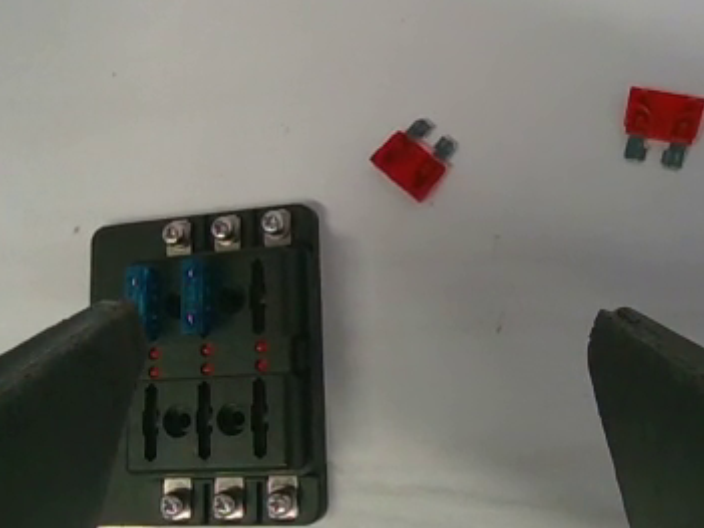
Query: How far to go forward till I'm level with the red blade fuse at (658, 117) in centimetres?
Result: about 7.1cm
Query: Test item: indicate whether the red blade fuse at (658, 117) is located left or right of the gripper.
Result: right
Query: The distance from the gripper fingertips to the blue fuse at (199, 294) is what in centimetres?
Result: about 6.3cm
